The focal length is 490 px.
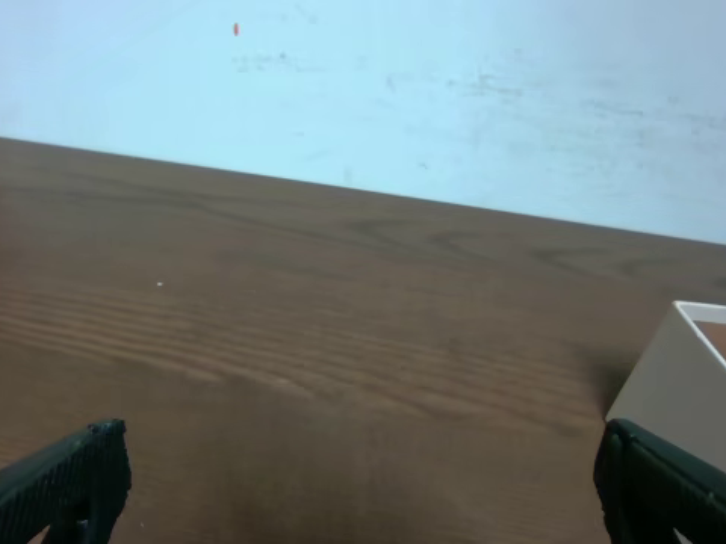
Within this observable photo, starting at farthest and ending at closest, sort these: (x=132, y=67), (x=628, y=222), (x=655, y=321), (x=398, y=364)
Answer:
(x=628, y=222) > (x=132, y=67) > (x=655, y=321) > (x=398, y=364)

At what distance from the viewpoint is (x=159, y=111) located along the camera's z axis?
587 millimetres

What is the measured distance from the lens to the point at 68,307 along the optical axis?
0.364 meters

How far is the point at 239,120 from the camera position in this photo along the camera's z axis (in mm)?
582

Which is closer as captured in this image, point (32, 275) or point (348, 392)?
point (348, 392)

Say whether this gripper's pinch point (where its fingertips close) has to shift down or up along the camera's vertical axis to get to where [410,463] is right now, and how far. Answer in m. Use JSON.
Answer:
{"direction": "down", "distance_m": 0.079}

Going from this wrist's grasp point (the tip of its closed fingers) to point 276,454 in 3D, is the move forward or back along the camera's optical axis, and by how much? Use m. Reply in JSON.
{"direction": "forward", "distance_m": 0.187}

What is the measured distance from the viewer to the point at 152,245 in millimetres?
452

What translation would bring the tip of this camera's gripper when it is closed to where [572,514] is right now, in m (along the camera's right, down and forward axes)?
(0.120, 0.103, 0.180)

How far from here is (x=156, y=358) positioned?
333 millimetres

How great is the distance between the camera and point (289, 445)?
0.950 ft

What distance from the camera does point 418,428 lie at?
12.29 inches

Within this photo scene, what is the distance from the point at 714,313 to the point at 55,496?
0.325 meters

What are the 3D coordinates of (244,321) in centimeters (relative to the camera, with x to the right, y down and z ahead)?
(-9.2, 3.8, 37.9)

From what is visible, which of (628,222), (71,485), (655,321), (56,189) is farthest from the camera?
(628,222)

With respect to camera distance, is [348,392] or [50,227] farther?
[50,227]

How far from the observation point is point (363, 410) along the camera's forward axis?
1.048 ft

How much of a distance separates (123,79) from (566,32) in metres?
0.495

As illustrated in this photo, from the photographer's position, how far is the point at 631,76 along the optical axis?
1.695ft

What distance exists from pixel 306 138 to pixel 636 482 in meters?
0.549

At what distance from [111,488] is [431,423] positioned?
252mm

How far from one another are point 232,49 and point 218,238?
223 millimetres

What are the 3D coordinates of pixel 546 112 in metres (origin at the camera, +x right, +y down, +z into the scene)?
(0.203, -0.177, 0.544)

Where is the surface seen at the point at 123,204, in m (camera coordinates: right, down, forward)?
(-0.252, -0.071, 0.510)

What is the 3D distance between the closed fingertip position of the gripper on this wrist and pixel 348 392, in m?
0.240

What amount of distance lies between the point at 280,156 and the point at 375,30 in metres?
0.182
